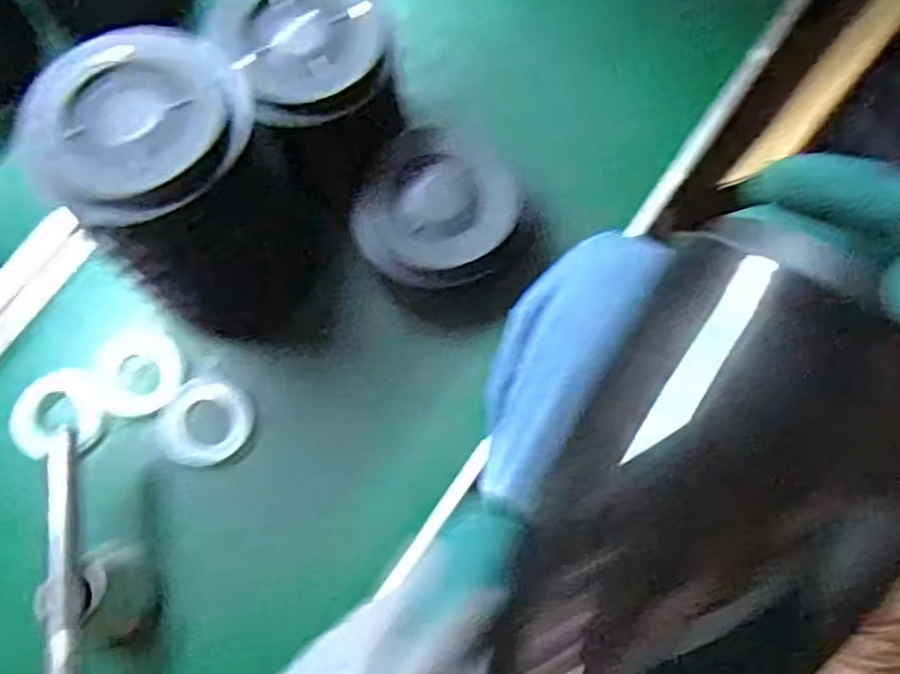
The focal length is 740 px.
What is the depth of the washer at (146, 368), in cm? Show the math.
Endpoints: (94, 373), (186, 373)
Real span: about 6.6 cm
Apparent span = 186 - 94 = 92 px
Distance = focal length * real span / apparent span = 740 * 6.6 / 92 = 53.1 cm
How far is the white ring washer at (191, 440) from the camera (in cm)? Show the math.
Endpoints: (156, 424), (256, 424)
Real span: about 7.0 cm
Apparent span = 256 - 156 = 100 px
Distance = focal length * real span / apparent span = 740 * 7.0 / 100 = 51.8 cm
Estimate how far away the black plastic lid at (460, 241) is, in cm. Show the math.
Endpoints: (378, 162), (517, 299)
Real span: about 14.1 cm
Apparent span = sqrt((517 - 378)^2 + (299 - 162)^2) = 195 px
Distance = focal length * real span / apparent span = 740 * 14.1 / 195 = 53.5 cm
